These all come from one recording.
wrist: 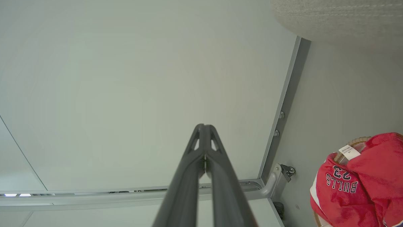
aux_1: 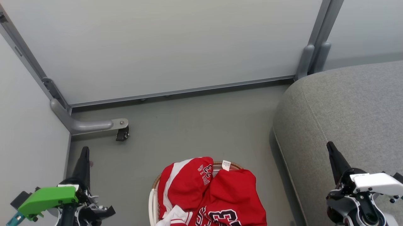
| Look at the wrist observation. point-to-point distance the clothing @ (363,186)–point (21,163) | 127.4 cm |
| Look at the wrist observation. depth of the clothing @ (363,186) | 33.6 cm |
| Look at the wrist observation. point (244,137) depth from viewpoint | 80.7 cm |
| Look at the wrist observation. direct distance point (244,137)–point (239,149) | 7.1 cm |
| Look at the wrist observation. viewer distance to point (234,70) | 64.4 cm |
